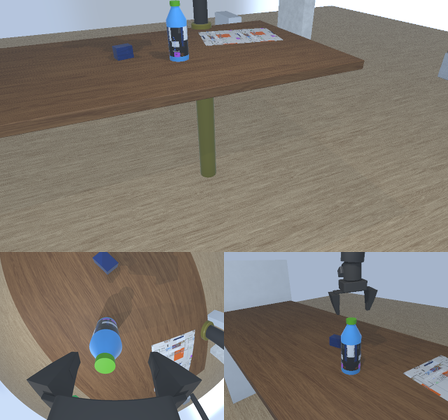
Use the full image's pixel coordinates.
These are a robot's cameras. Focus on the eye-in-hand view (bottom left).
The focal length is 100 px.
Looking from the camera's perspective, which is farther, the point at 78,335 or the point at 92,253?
the point at 78,335

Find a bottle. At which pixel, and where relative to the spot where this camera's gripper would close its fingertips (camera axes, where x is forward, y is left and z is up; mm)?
(105, 345), offset (41, 12, 11)

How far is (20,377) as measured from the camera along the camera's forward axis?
1538 mm

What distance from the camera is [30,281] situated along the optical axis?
22.2cm

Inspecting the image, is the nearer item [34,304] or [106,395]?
[34,304]

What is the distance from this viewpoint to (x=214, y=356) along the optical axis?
1.495 meters

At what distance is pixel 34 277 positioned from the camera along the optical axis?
0.722 ft

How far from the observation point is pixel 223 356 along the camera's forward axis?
1029 mm

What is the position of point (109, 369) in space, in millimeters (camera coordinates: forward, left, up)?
(142, 3, -49)

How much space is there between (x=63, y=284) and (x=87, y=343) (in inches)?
7.74

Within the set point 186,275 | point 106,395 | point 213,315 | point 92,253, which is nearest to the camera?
point 92,253

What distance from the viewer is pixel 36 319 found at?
27.7 centimetres

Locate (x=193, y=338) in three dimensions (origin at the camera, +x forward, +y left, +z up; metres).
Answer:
(0.328, -0.341, -0.012)

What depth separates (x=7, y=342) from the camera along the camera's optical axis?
3.862 feet

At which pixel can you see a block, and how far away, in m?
(105, 262), 0.192 m

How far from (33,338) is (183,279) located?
1.687 m

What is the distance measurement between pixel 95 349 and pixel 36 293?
0.282 metres

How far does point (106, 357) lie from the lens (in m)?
0.135

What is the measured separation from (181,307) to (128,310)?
0.628 feet
